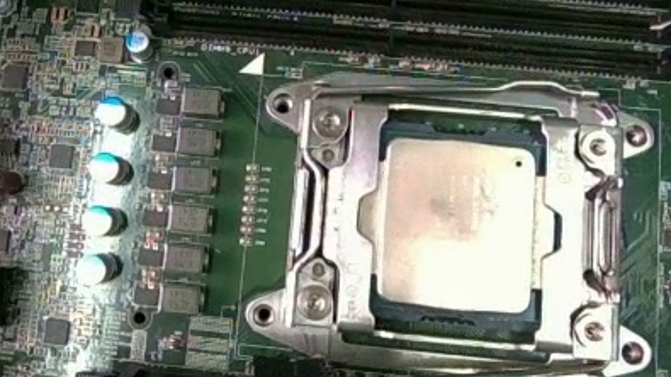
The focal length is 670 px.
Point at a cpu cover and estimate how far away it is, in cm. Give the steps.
Location: (342, 219)
Endpoints: (292, 219), (618, 231)
Size in the image = √((618 − 292)² + (231 − 219)²) = 326 px
Real size ≈ 8.2 cm
Distance = focal length × real size / size in the image = 670 × 8.2 / 326 = 16.9 cm
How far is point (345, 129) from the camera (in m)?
0.17
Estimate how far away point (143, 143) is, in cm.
18.3
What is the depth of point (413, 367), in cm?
17.1
